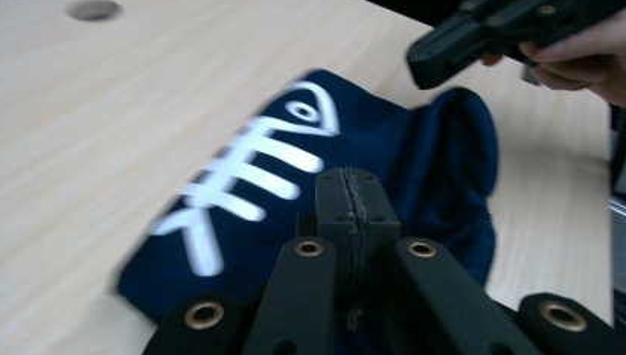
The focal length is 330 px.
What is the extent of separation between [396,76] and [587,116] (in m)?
0.209

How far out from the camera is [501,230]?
9.46 inches

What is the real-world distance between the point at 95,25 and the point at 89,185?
208 mm

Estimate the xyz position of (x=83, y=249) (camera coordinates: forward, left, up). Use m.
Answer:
(0.192, 0.134, -0.042)

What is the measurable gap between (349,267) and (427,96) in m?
0.287

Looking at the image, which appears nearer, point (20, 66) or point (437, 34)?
point (437, 34)

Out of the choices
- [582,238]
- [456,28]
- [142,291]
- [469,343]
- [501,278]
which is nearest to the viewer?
[469,343]

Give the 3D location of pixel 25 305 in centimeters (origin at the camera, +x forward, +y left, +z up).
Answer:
(17.1, 14.9, -6.6)

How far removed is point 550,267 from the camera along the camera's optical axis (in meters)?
0.227

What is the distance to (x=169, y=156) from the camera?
24.1cm

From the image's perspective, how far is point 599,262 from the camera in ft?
0.768

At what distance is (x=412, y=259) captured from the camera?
68 millimetres

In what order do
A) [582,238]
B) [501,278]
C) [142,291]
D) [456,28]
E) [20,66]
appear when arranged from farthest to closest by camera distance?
[20,66] > [582,238] > [501,278] > [456,28] > [142,291]

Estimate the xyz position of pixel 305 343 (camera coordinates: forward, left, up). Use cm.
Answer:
(4.8, 0.1, -2.4)

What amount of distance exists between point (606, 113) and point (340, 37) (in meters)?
0.305

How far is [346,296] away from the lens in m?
0.084

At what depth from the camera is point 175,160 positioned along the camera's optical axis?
0.239 metres

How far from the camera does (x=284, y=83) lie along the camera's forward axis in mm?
311

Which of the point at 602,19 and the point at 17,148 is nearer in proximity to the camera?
the point at 602,19

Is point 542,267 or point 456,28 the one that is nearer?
point 456,28

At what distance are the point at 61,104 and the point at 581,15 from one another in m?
0.345

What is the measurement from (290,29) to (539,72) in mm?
255

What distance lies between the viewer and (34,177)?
0.710ft
